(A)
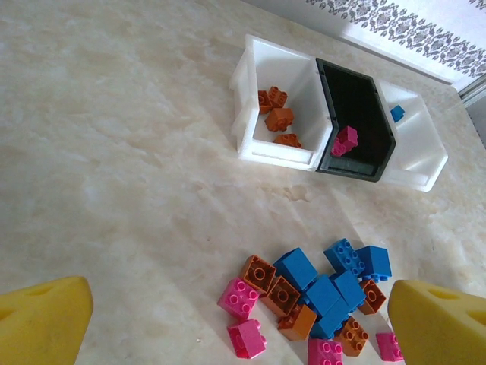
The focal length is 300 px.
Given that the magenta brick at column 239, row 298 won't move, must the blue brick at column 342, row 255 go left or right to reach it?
left

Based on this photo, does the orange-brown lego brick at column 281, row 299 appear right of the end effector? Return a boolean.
true

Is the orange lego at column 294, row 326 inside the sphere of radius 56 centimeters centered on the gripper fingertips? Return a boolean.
true

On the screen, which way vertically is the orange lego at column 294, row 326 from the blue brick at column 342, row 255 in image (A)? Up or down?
down

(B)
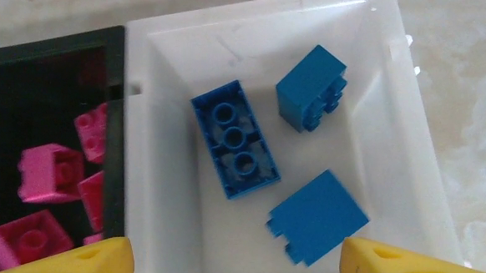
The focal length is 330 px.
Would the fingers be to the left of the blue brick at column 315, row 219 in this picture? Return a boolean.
true

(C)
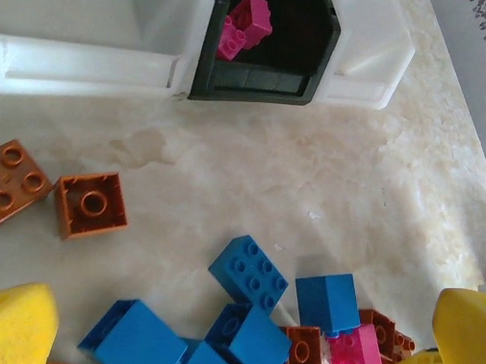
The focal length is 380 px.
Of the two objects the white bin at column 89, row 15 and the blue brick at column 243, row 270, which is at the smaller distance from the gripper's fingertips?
the blue brick

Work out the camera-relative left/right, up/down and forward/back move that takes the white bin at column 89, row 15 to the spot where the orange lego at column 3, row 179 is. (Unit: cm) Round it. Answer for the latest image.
1 centimeter left, 11 centimeters down, 7 centimeters back

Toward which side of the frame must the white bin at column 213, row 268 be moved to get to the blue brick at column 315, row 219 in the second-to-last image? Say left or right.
right

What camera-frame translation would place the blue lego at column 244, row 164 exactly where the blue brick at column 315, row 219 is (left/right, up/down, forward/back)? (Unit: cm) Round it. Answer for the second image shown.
3 centimeters right, 2 centimeters down, 3 centimeters back

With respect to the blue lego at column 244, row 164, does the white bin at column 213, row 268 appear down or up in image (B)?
down

